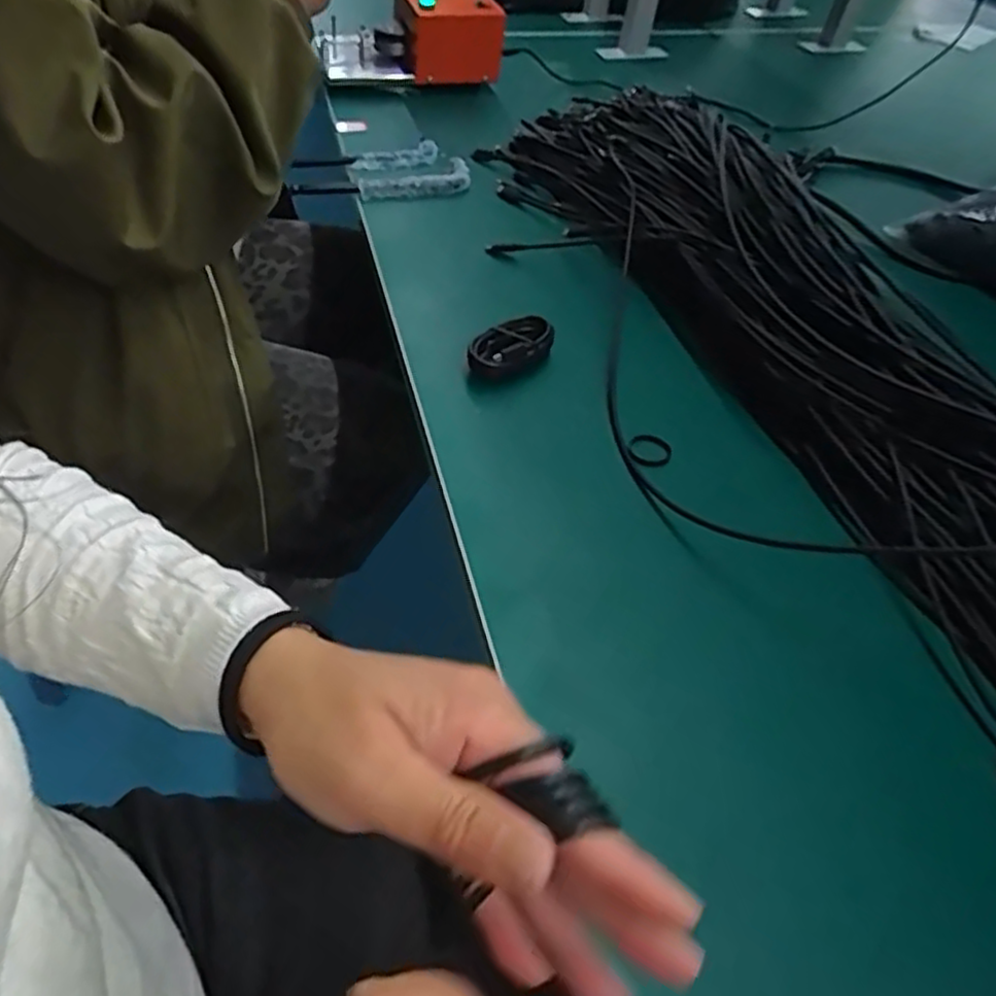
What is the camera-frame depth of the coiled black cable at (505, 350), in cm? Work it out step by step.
Edge pixels: (467, 366), (554, 335)
True size across the view: about 6.7 cm
Size in pixels = sqrt((554 - 467)^2 + (366 - 335)^2) = 92 px
Focal length: about 720 px
Distance from the camera = focal length * true size / size in pixels = 720 * 6.7 / 92 = 52.4 cm
